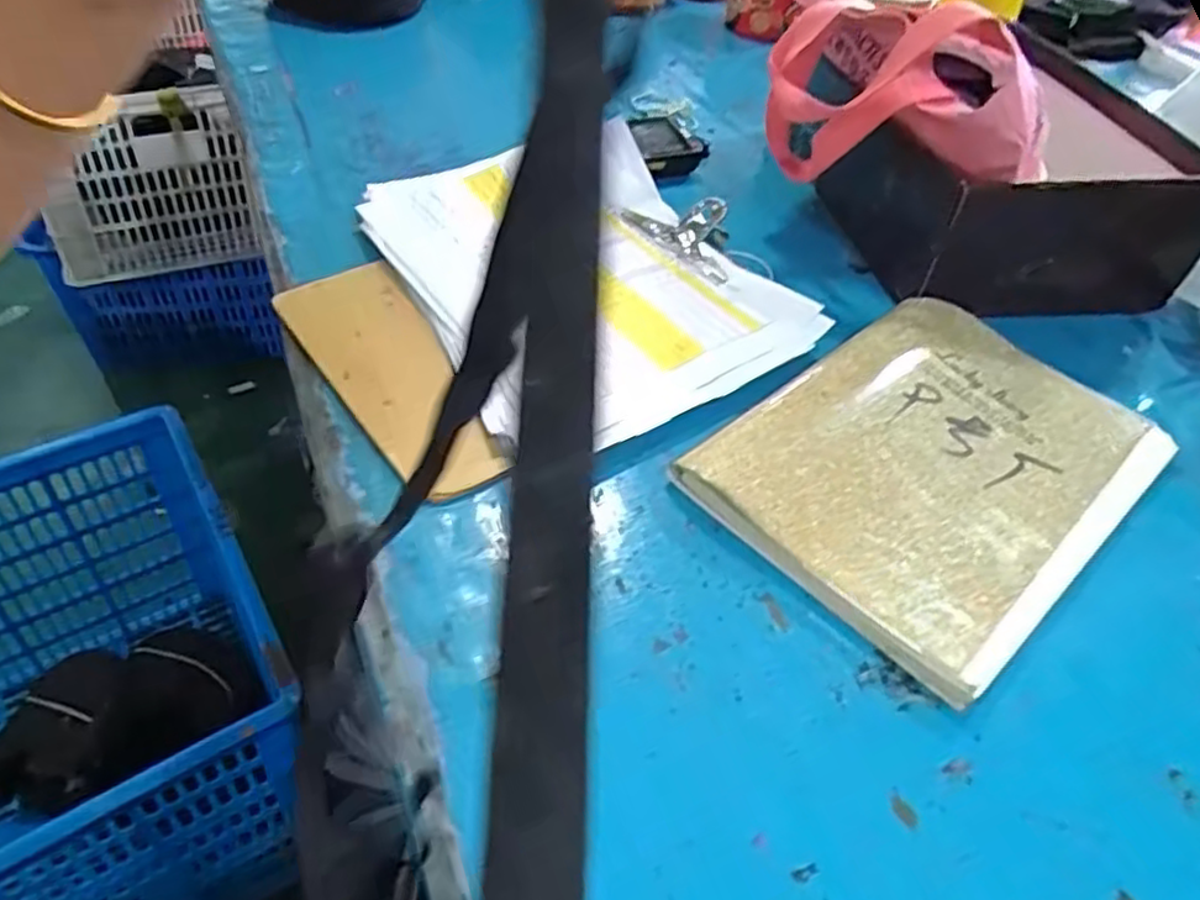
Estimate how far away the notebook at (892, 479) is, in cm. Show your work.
Edge pixels: (699, 443), (995, 681)
Physical span ≈ 21.8 cm
Span in pixels = √((995 - 699)² + (681 - 443)²) = 380 px
Focal length ≈ 800 px
Depth = focal length × physical span / span in pixels = 800 × 21.8 / 380 = 45.9 cm
